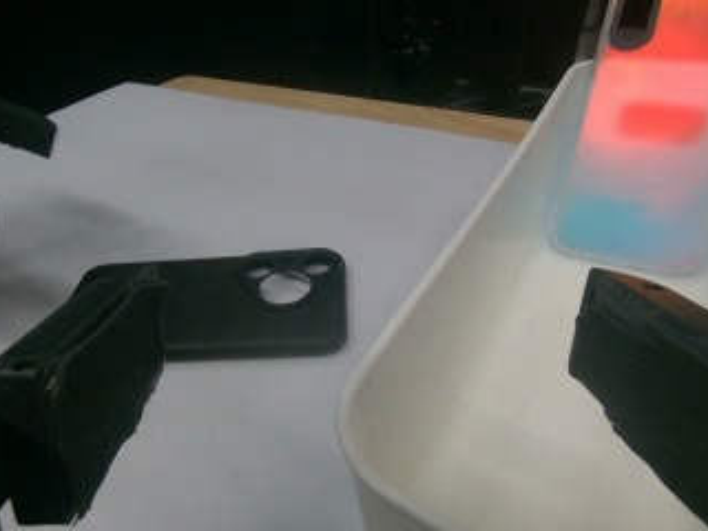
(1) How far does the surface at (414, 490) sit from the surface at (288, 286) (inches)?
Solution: 5.3 in.
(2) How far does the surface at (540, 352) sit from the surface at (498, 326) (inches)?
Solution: 0.9 in.
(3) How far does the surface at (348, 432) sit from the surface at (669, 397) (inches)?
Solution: 2.1 in.
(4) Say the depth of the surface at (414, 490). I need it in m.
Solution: 0.185 m.
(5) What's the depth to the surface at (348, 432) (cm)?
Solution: 9.2 cm.
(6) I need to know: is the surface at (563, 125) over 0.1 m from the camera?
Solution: Yes.
